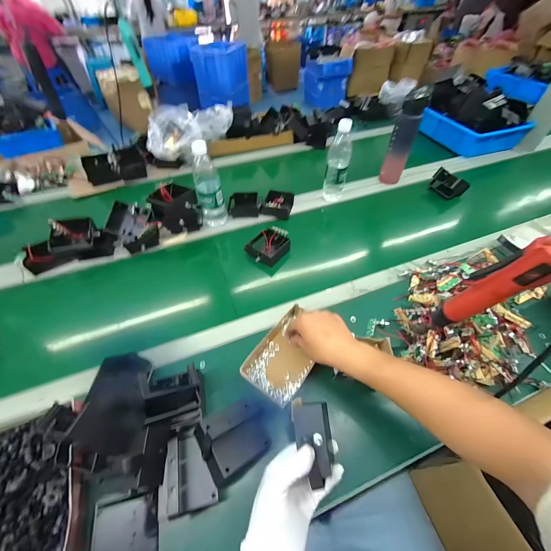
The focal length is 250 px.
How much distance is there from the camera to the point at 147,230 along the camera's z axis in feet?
2.117

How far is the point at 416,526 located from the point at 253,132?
1201 millimetres

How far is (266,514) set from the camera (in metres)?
0.304

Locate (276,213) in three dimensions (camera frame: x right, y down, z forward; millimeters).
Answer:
(4, -185, 756)

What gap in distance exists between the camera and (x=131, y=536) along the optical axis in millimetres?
335

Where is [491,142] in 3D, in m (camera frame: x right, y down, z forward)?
(0.767, -0.471, 0.903)

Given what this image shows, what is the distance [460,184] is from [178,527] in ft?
3.502

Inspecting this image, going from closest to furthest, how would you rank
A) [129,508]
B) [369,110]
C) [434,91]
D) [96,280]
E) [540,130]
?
[129,508]
[96,280]
[540,130]
[434,91]
[369,110]

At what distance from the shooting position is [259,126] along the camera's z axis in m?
0.991

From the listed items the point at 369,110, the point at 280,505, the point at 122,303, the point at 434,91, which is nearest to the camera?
the point at 280,505

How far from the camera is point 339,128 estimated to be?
66.6 cm

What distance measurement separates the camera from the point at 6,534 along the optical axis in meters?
0.337

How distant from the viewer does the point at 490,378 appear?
0.457 metres

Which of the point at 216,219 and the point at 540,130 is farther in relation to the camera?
the point at 540,130

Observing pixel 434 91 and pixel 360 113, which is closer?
pixel 434 91

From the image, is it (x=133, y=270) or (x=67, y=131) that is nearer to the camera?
(x=133, y=270)

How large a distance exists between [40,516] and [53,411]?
13.5 cm

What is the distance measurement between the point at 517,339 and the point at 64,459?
0.804 meters

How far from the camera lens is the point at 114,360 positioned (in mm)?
476

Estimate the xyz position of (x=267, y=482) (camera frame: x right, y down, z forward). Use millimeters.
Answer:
(-10, 263, 323)

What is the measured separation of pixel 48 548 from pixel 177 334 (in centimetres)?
65.1

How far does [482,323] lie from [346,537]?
0.505 meters

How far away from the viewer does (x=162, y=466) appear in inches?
14.07
